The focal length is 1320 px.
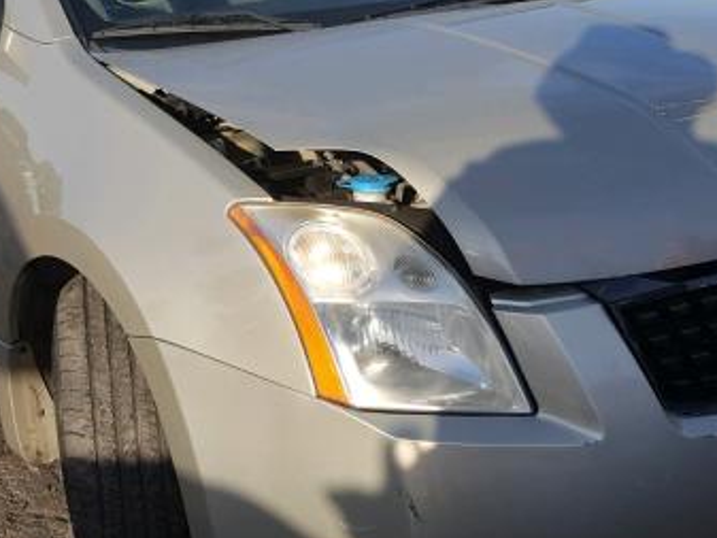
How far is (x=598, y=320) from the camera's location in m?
2.09

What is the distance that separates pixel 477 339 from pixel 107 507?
829mm

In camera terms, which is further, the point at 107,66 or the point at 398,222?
the point at 107,66

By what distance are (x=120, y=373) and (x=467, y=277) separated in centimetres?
73

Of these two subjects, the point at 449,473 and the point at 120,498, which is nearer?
the point at 449,473

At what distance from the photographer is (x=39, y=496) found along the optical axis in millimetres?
3318

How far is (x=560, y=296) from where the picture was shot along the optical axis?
82.9 inches

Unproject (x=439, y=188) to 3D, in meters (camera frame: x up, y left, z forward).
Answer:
(0.13, -0.13, 2.18)

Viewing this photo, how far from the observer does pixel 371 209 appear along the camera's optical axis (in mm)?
2242

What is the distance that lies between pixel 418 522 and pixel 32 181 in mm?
1092

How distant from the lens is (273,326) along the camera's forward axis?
7.04 ft

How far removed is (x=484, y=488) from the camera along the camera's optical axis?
6.72 feet

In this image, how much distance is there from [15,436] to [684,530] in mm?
1557

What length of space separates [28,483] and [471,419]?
169 centimetres

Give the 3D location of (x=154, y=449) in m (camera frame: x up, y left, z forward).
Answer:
(-0.33, 0.38, 2.44)

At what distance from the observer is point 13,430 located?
2.98m

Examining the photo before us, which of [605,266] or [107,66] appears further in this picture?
[107,66]

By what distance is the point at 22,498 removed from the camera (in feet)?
10.9

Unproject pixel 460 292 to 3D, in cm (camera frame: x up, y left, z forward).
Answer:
(-4, -17, 214)

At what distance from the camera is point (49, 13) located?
9.16 ft

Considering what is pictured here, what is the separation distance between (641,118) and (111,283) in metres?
1.00
